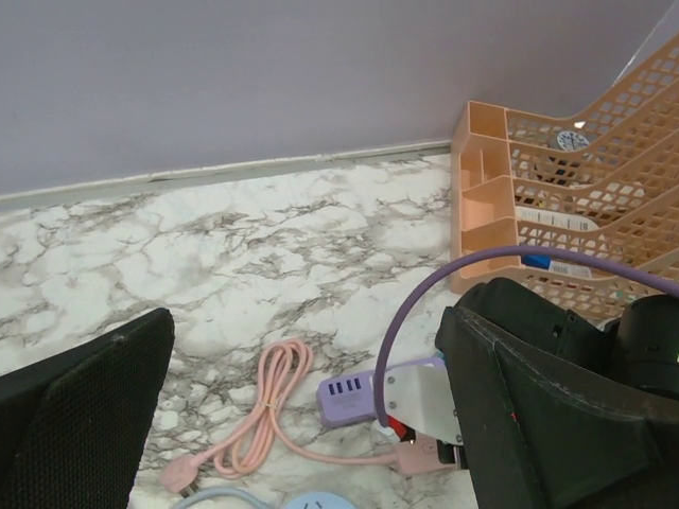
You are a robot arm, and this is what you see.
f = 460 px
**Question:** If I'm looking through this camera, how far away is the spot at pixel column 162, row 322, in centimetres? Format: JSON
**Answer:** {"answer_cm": 13.8}

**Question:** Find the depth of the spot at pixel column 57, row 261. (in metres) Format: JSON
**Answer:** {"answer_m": 0.601}

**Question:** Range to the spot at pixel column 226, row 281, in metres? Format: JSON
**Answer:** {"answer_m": 0.620}

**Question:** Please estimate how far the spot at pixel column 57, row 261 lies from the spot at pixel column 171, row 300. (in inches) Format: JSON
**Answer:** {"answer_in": 6.5}

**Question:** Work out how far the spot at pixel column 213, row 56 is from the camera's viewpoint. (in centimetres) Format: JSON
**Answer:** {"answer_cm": 58.2}

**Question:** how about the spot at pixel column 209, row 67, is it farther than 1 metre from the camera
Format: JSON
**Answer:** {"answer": false}

